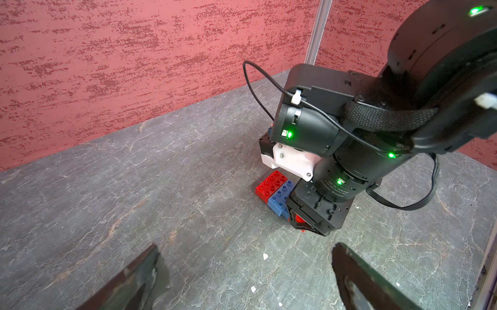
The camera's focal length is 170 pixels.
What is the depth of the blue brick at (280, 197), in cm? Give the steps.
Physical span: about 5.5 cm
Edges: (277, 214), (283, 184)
Apparent span = sqrt((283 - 277)^2 + (214 - 184)^2) = 31 px
Distance = focal length * physical span / apparent span = 170 * 5.5 / 31 = 30.2 cm
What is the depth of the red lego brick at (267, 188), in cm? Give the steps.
Physical span: about 6.6 cm
Edges: (260, 197), (281, 173)
Apparent span = sqrt((281 - 260)^2 + (197 - 173)^2) = 32 px
Distance = focal length * physical span / apparent span = 170 * 6.6 / 32 = 35.1 cm
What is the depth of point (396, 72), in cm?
13.6
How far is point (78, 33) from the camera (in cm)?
34.6
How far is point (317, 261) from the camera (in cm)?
29.8
